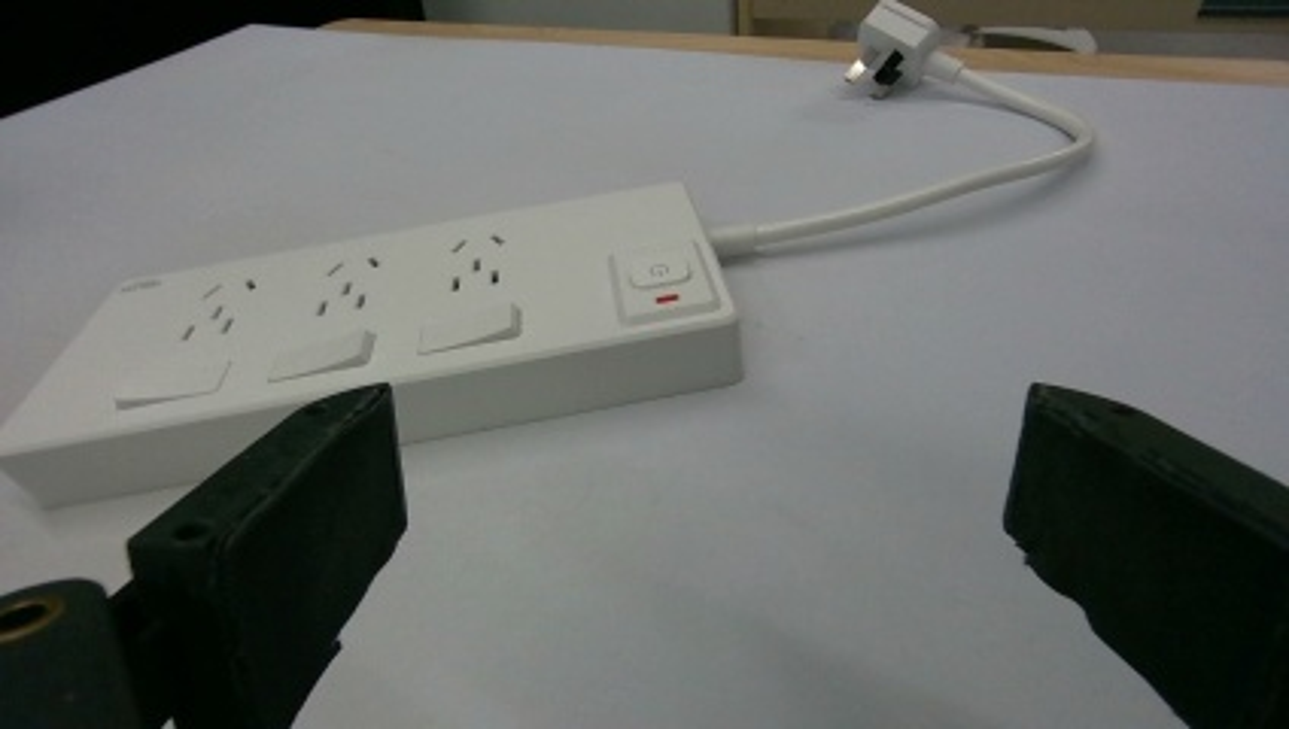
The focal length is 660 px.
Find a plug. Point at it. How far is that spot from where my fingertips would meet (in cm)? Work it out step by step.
Where the fingertips would meet: pixel (695, 415), depth ≈ 11.2 cm
Plug: pixel (898, 31), depth ≈ 31.2 cm
Ahead = object depth − fingertip depth = 31.2 − 11.2 = 20.0 cm
Right of the fingertips ≈ 11.3 cm
Down from the fingertips ≈ -16.8 cm
Straight-line distance = √(ahead² + right² + down²) = √(20.0² + 11.3² + (-16.8)²) = 28.5 cm
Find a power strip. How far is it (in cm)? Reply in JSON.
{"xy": [539, 311], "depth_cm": 19.5}
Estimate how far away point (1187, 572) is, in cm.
6.7
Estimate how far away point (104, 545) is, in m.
0.180
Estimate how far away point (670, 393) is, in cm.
19.6
